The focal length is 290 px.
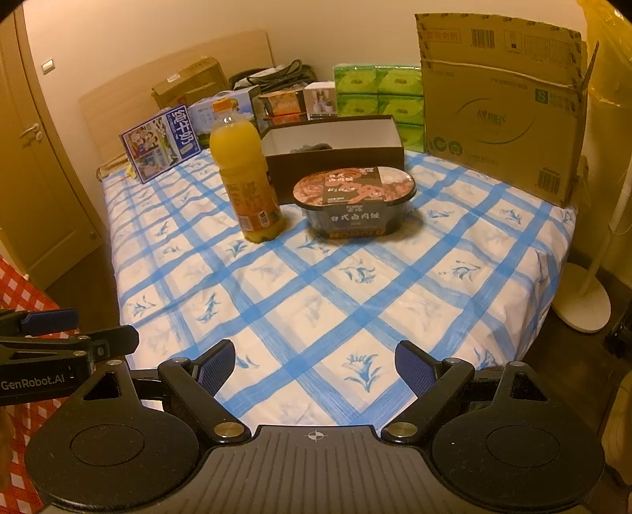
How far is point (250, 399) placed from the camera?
0.33 metres

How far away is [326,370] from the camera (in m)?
0.35

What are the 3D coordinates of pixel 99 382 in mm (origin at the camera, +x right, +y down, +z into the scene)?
(-63, 32, 65)

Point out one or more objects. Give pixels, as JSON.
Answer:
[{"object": "white fan stand", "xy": [585, 293]}]

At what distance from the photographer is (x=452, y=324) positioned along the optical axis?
0.36 m

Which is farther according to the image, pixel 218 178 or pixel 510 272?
pixel 218 178

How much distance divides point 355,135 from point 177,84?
1254 mm

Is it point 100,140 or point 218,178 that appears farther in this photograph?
point 100,140

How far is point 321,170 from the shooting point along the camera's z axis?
560mm

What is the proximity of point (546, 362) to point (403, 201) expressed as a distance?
0.77 metres

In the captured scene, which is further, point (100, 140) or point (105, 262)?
point (105, 262)

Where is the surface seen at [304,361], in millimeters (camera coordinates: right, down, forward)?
(-13, 111, 361)

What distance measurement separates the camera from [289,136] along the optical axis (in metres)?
0.76

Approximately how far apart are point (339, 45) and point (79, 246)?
6.780ft

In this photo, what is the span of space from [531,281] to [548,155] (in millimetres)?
310

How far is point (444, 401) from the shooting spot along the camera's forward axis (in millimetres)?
67

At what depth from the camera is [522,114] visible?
0.43 metres

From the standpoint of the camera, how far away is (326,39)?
1.30m
